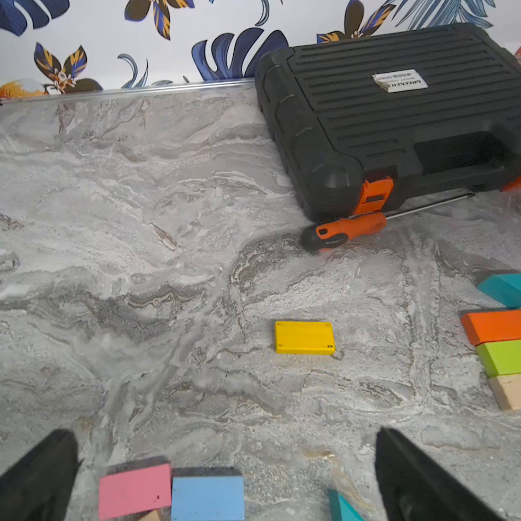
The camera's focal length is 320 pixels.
the blue block seen at (206, 498) forward offset from fingertips along the gripper's pointing direction:
93 mm
gripper translation to the pink block seen at (139, 490):
74 mm to the left, then 193 mm down, then 100 mm forward
end effector approach offset of the teal triangle seen at (512, 288):
229 mm
